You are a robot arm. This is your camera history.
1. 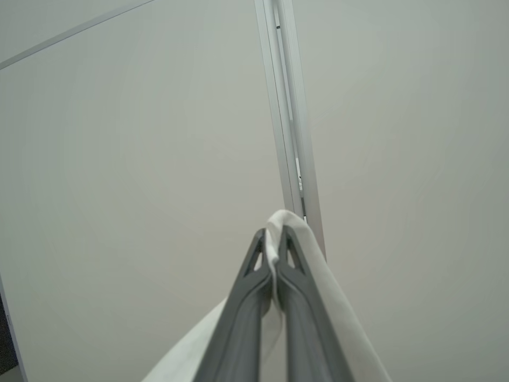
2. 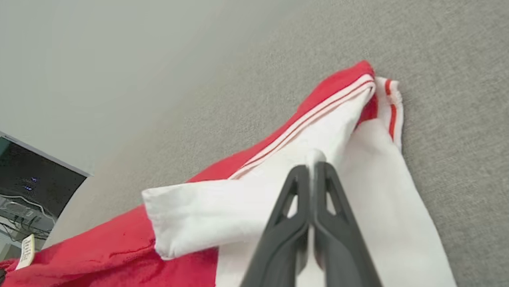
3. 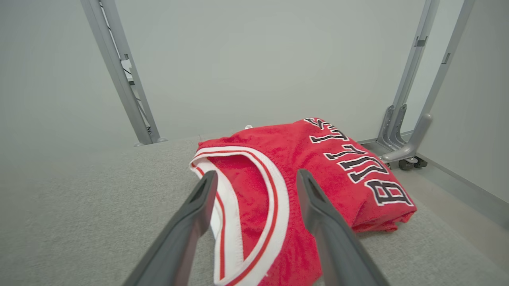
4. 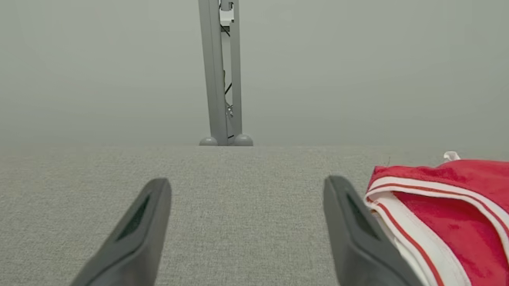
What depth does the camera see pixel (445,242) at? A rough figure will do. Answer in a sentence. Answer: That's 254 mm.
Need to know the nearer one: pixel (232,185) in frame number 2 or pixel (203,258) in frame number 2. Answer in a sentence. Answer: It looks like pixel (232,185) in frame number 2 is nearer.
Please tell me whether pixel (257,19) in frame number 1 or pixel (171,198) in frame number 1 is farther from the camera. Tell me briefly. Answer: Farther: pixel (171,198) in frame number 1
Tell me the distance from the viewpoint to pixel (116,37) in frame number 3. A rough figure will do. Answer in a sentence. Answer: That's 505 mm.
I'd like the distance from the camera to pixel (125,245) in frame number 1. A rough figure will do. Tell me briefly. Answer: 640 mm.
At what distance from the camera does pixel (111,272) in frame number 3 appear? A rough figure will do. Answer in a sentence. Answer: The depth is 168 mm.
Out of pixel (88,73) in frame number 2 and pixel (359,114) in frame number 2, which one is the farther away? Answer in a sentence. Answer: It would be pixel (88,73) in frame number 2.
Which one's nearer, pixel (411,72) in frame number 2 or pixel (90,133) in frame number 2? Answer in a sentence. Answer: The closer one is pixel (411,72) in frame number 2.
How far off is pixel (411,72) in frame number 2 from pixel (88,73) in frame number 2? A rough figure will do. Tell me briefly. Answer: 866 mm
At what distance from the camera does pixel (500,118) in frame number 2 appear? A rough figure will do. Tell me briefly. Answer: Looks like 135 mm.
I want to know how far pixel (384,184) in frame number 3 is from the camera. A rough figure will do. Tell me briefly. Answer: Close to 187 mm.
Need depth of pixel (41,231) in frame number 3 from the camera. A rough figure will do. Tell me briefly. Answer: About 205 mm from the camera.
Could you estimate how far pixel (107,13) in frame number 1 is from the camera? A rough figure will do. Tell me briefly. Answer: Around 635 mm.
